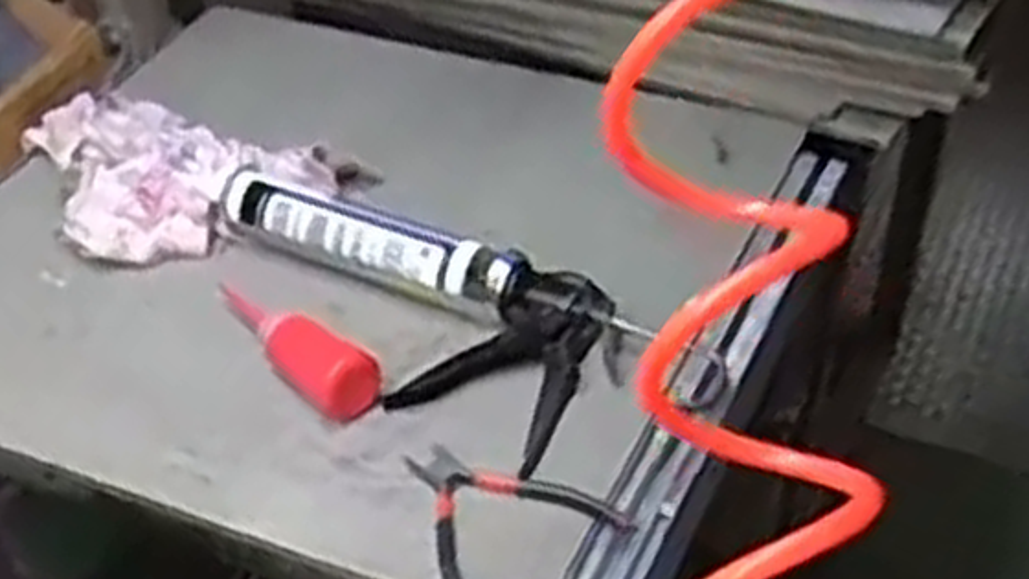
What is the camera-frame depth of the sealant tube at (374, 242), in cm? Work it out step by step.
Edges: (220, 196), (512, 290)
Physical size parallel to the image plane ≈ 23.1 cm
Size in pixels = sqrt((512 - 220)^2 + (290 - 196)^2) = 307 px
Focal length ≈ 1460 px
Depth = focal length * physical size / size in pixels = 1460 * 23.1 / 307 = 109.9 cm
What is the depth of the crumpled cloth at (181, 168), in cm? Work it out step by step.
Edges: (57, 107), (375, 185)
Physical size parallel to the image plane ≈ 27.0 cm
Size in pixels = sqrt((375 - 57)^2 + (185 - 107)^2) = 327 px
Depth = focal length * physical size / size in pixels = 1460 * 27.0 / 327 = 120.6 cm
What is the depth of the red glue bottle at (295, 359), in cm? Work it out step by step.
Edges: (220, 289), (380, 396)
Physical size parallel to the image plane ≈ 13.7 cm
Size in pixels = sqrt((380 - 220)^2 + (396 - 289)^2) = 192 px
Depth = focal length * physical size / size in pixels = 1460 * 13.7 / 192 = 104.2 cm
